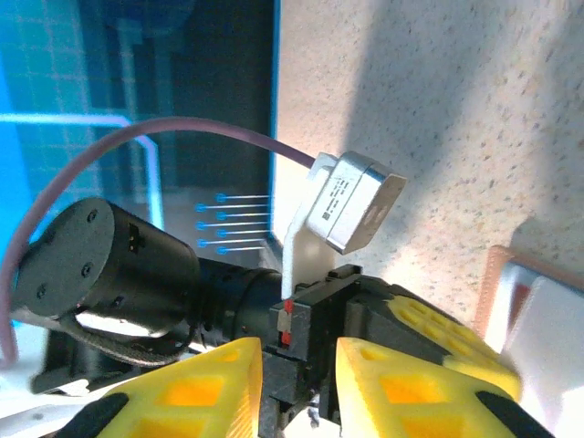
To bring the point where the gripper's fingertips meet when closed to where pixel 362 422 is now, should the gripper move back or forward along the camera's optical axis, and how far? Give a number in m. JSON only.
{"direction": "back", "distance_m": 0.031}

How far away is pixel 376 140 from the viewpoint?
0.294 m

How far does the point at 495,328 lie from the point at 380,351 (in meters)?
0.138

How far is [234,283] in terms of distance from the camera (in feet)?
0.652

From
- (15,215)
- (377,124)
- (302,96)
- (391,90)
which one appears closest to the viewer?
(391,90)

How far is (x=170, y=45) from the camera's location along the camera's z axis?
589 millimetres

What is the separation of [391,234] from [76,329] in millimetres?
216

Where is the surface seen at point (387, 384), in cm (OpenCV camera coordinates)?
(1.8, 3.2, 7.0)

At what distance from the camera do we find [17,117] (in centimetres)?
55.6

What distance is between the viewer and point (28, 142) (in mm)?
569

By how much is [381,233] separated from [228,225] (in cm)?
46.5

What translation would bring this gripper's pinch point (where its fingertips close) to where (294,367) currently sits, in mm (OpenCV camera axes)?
(-1, 23, 50)

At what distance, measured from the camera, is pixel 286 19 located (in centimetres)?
50.9

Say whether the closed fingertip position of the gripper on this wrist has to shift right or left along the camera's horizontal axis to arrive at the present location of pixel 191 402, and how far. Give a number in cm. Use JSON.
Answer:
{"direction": "left", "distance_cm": 2.2}

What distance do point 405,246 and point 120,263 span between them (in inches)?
7.57

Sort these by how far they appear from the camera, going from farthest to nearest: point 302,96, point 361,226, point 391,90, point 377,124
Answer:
point 302,96 → point 377,124 → point 391,90 → point 361,226

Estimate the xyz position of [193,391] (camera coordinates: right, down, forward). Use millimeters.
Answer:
(-20, 34, 72)

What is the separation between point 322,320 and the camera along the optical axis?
0.149 m

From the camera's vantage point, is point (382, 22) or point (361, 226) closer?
point (361, 226)

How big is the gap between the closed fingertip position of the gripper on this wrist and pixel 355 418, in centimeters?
2.7

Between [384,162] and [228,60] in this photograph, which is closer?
[384,162]

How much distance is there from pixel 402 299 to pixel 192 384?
13.2 centimetres

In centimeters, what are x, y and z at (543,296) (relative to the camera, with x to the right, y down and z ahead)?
(10.4, 3.1, 14.7)

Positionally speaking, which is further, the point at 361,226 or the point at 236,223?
the point at 236,223

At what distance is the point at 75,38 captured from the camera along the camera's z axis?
1.811 feet

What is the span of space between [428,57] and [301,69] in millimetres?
263

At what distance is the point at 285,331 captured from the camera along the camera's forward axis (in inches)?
5.87
